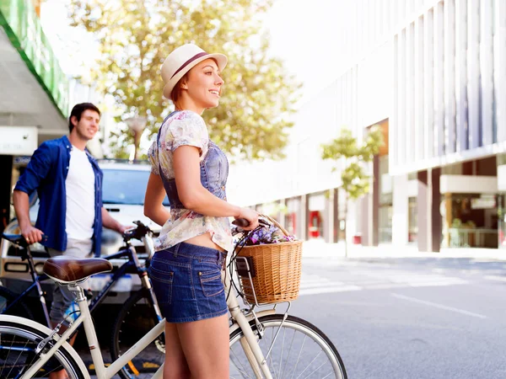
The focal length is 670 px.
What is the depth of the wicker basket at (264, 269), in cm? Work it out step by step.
Edges: (236, 269), (301, 269)
Real size: about 26.6 cm
Size in pixels = 301 - 236 = 65 px
Depth = focal length * real size / size in pixels = 670 * 26.6 / 65 = 274.2 cm
